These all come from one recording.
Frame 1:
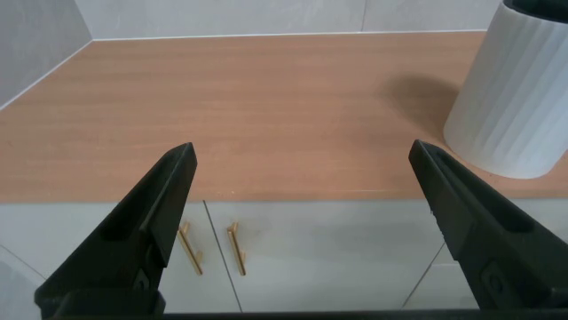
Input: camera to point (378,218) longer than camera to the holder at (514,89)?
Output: yes
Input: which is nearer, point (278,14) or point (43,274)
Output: Point (43,274), by the look of it.
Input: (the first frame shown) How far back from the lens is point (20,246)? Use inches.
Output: The depth is 19.5 inches.
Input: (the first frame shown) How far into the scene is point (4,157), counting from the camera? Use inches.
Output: I'd say 18.0 inches.
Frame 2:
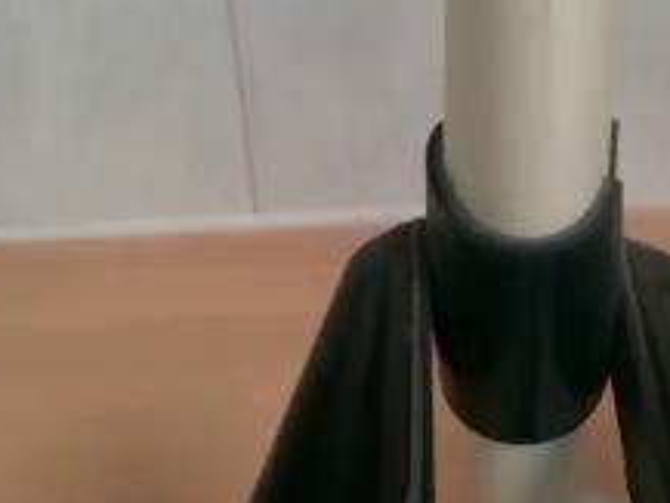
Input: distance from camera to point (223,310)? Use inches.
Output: 25.5 inches, roughly.
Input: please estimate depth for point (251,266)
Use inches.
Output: The depth is 26.9 inches.
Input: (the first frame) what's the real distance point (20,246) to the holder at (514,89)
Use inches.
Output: Roughly 31.0 inches.
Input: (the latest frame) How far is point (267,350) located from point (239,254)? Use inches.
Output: approx 4.1 inches
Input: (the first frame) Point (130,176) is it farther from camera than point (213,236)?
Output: no
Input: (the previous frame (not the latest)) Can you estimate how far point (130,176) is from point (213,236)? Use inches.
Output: It's about 6.4 inches.
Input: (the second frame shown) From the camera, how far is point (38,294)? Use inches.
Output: 25.8 inches.
